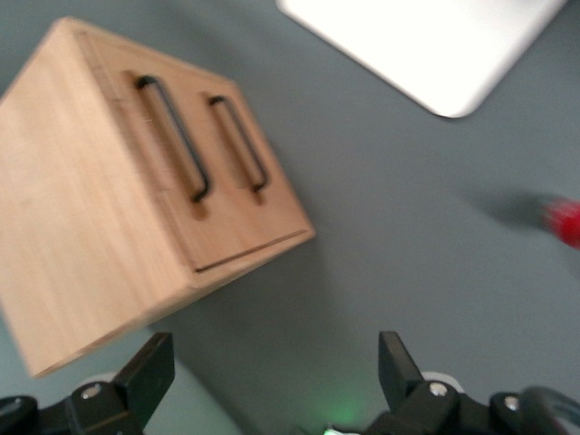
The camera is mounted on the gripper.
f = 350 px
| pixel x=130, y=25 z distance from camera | 75.7cm |
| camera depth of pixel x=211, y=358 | 80.6cm |
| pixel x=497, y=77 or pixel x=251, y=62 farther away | Pixel x=251, y=62 |
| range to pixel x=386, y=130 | 57.4cm |
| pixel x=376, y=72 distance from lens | 56.7cm |
